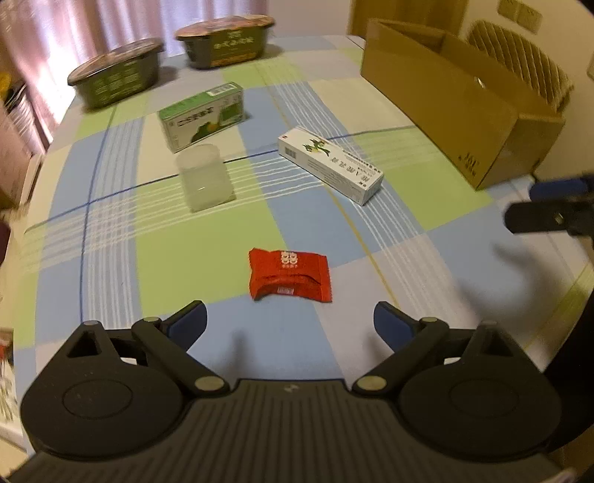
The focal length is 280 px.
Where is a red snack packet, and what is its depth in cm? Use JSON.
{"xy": [289, 276], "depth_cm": 22.6}
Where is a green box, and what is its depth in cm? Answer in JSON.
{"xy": [202, 116], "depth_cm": 32.2}
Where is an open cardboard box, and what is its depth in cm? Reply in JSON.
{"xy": [446, 100], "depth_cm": 30.8}
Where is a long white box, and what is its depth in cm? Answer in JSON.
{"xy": [329, 164], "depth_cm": 29.0}
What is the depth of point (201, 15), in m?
1.044
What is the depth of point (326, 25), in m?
0.859
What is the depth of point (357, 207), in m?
0.293
